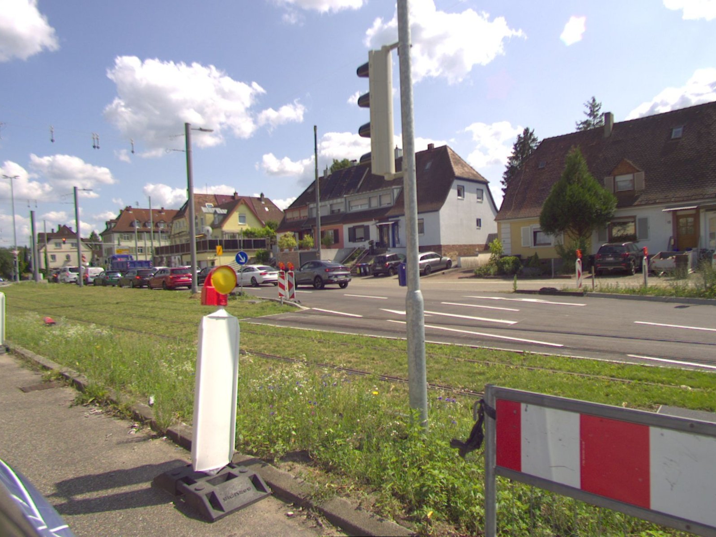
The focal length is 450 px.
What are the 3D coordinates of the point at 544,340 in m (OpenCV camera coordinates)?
(3.50, 1.31, 8.23)

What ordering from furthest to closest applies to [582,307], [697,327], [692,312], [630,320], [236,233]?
[236,233], [582,307], [692,312], [630,320], [697,327]

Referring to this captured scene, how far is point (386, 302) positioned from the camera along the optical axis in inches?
625

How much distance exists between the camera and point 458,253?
3654cm

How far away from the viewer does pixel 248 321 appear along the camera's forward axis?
1334 centimetres

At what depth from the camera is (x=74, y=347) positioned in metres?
8.62

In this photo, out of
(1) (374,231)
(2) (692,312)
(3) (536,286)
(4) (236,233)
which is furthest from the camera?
(4) (236,233)

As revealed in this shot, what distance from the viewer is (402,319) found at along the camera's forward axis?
11.9m

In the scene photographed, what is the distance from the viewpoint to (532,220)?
1161 inches

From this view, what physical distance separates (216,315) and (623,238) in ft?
75.3

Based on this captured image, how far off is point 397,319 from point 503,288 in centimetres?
952

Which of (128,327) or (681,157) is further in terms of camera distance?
(681,157)

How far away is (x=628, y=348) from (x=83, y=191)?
1768 inches

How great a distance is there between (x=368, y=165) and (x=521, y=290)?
14637 mm

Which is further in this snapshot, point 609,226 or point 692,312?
point 609,226

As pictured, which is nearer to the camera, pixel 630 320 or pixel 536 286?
pixel 630 320

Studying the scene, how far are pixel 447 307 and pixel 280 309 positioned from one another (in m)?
5.91

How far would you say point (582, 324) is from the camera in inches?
368

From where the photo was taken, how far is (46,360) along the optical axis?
25.0ft

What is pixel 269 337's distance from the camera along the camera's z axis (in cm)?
1000

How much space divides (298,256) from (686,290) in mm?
30724

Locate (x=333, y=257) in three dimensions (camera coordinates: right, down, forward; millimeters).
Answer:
(-2101, -907, 38520)

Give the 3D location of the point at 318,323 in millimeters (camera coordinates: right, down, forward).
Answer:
(-1024, 1409, 11841)
